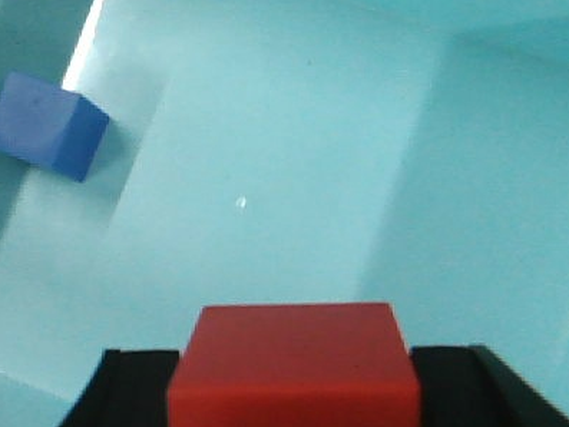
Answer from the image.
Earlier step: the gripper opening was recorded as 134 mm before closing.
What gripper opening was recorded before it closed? 134 mm
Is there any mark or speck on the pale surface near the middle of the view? Yes, there is a small whitish speck on the otherwise plain surface.
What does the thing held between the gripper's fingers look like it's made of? It looks like a solid block of smooth material, possibly plastic or painted wood, but the exact material isn't clear.
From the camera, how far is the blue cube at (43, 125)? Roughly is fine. about 31 centimeters
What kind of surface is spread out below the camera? It is a smooth, plain, pale blue-green surface with soft shadows across it.
